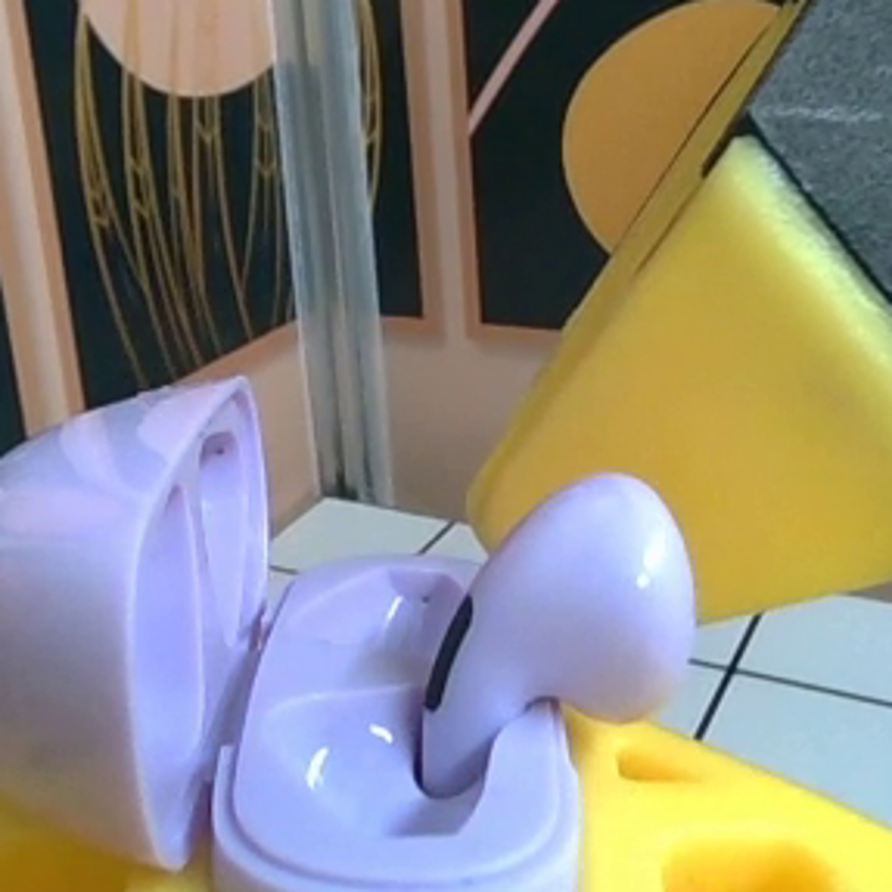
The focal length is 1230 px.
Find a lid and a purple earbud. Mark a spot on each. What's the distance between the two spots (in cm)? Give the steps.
Lid: at (97, 579), depth ≈ 6.2 cm
Purple earbud: at (576, 613), depth ≈ 7.2 cm
Offset in the image plane ≈ 2.6 cm
Depth offset = 7.2 - 6.2 = 1.0 cm
Straight-line distance = √(offset in the image plane² + depth offset²) = √(2.6² + 1.0²) = 2.8 cm
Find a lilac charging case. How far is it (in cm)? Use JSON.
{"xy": [132, 691], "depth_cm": 6.2}
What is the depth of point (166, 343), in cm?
72.9
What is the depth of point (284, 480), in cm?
84.0
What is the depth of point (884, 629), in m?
0.63
